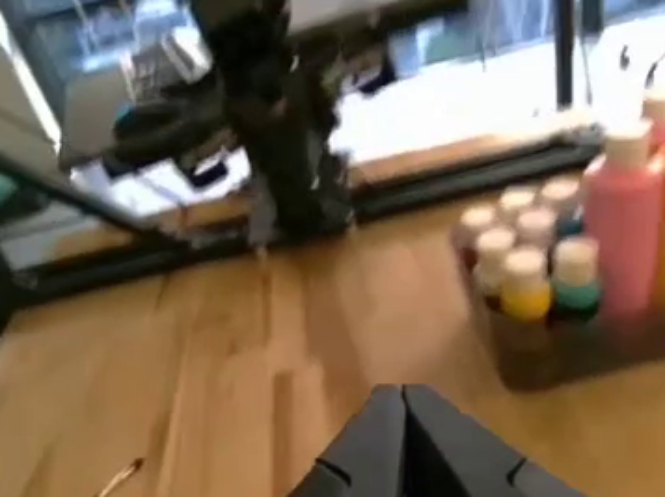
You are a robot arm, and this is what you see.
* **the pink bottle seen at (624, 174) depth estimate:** 0.39 meters
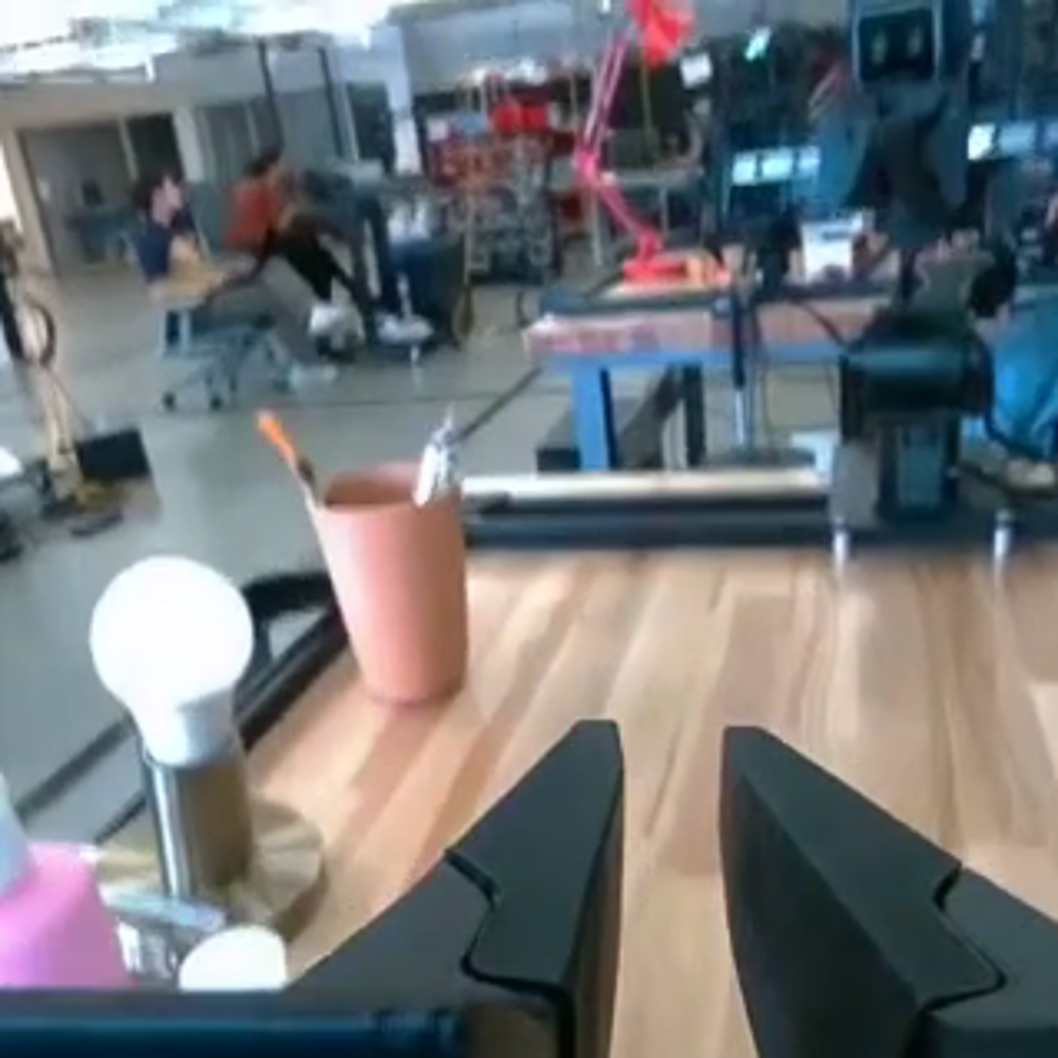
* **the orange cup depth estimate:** 0.56 meters
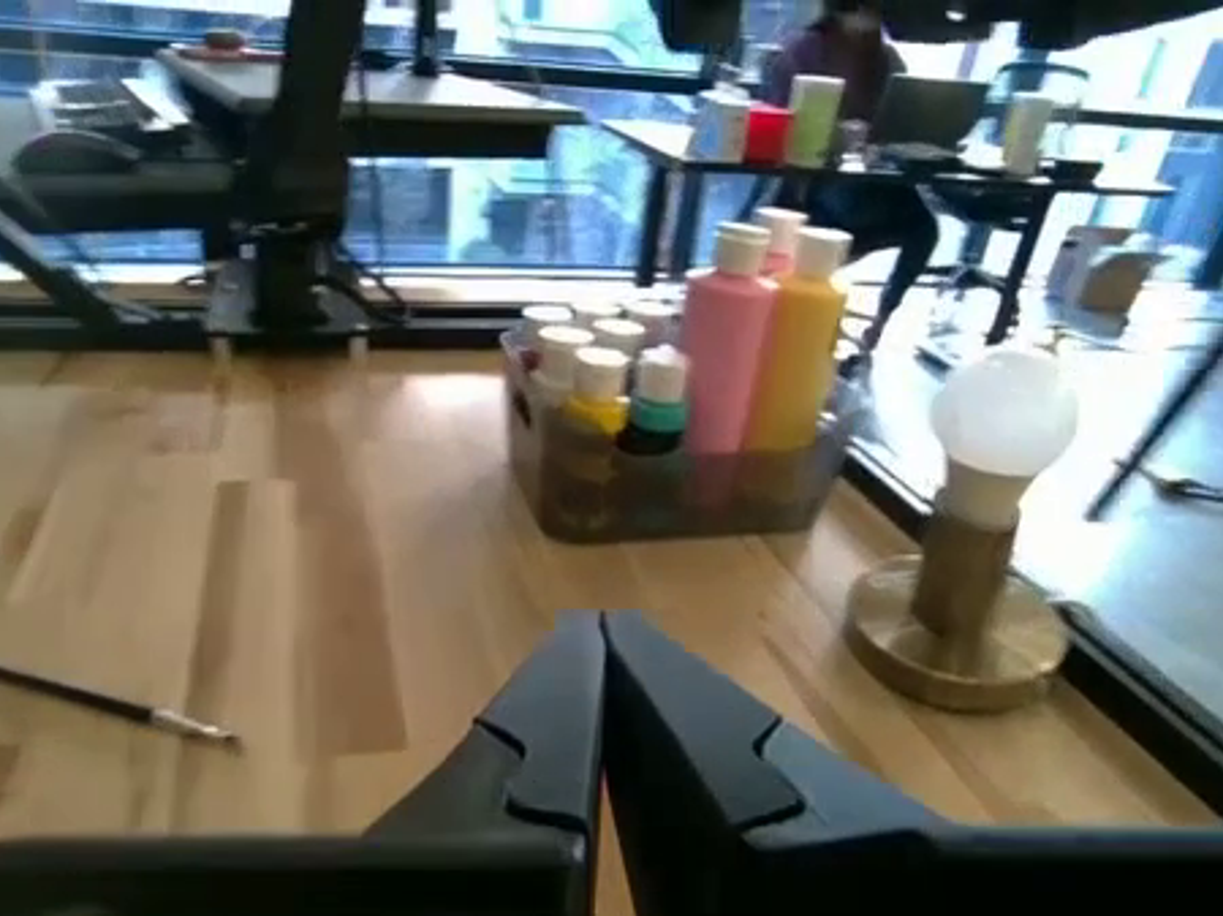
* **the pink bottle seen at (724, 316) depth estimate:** 0.48 meters
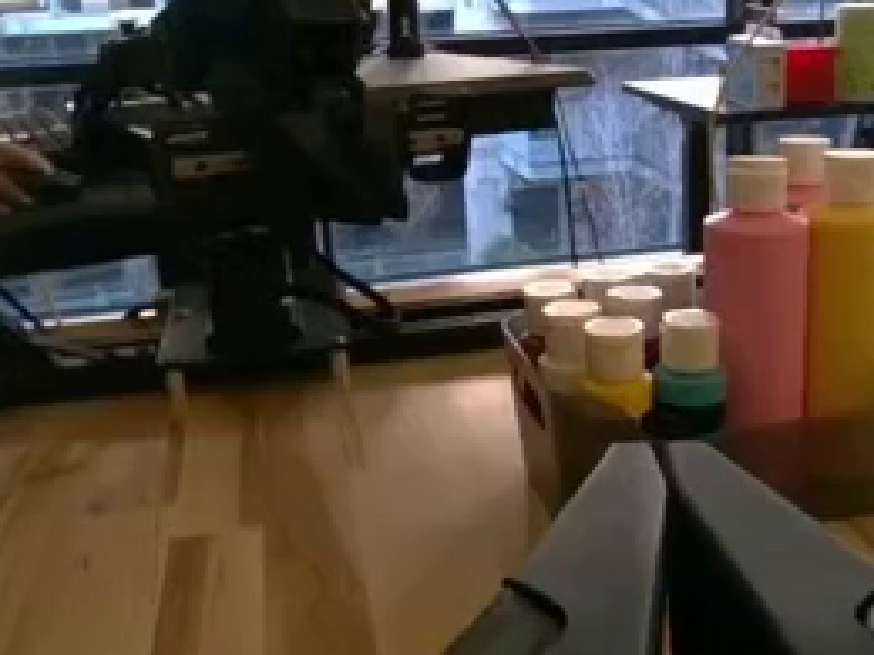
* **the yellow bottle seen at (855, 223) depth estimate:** 0.50 meters
